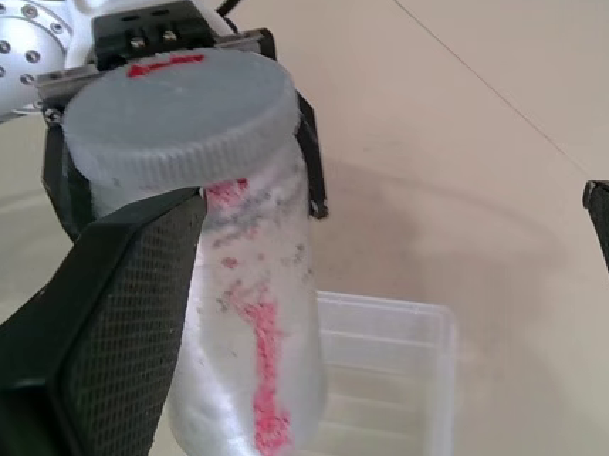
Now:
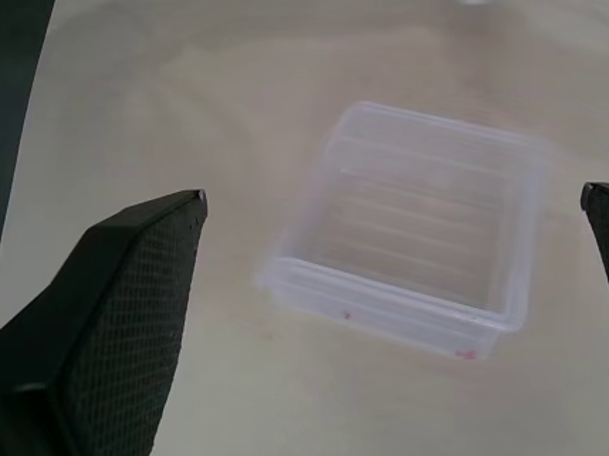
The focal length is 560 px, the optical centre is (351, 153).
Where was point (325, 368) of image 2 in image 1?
out of view
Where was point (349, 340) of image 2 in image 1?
out of view
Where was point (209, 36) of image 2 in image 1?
hidden
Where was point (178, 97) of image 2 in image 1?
hidden
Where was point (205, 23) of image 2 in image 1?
hidden
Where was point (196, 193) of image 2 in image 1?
on the gripper
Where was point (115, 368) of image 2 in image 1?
on the gripper
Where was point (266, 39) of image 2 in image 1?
hidden
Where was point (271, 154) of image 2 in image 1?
hidden
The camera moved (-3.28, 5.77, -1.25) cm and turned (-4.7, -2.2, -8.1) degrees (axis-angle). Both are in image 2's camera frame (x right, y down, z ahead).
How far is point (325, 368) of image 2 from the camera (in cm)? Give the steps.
In image 1: out of view, so can't triangulate
Estimated depth ≈ 22.5 cm
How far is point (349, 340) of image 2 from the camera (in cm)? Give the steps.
In image 1: out of view, so can't triangulate
Estimated depth ≈ 23.3 cm
